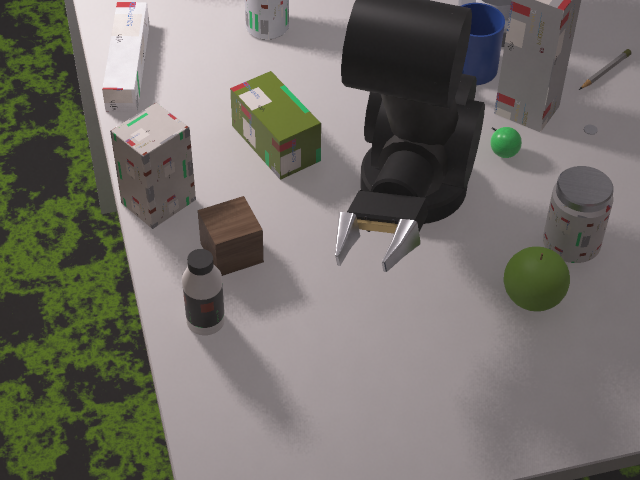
The real-world distance between the bottle located at (203, 293) and the ball located at (506, 142) is approximately 0.50 metres.
The range from the camera to the bottle located at (203, 293) is 1.50 metres.
For the ball located at (506, 142) versus the spot at pixel (49, 221), the deeper object is the spot at pixel (49, 221).
In this image, the depth of the spot at pixel (337, 479) is roughly 1.43 metres.
